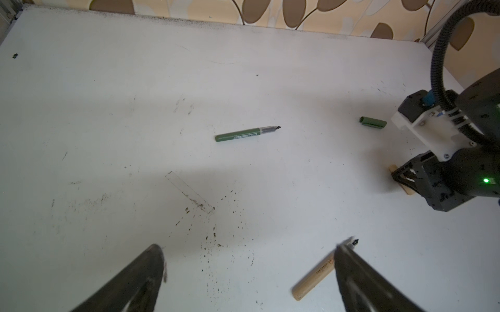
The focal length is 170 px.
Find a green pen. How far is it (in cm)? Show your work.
Pixel: (256, 131)
Edges: (215, 138), (280, 127)
Span in pixels = √((280 - 215)² + (138 - 127)²) = 66 px
True span ≈ 12.3 cm
Distance from the camera = focal length × true span / span in pixels = 170 × 12.3 / 66 = 31.7 cm
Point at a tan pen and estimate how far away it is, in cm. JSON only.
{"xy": [315, 276], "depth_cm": 22.9}
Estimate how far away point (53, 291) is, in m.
0.186
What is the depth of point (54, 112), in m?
0.270
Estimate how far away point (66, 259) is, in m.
0.199
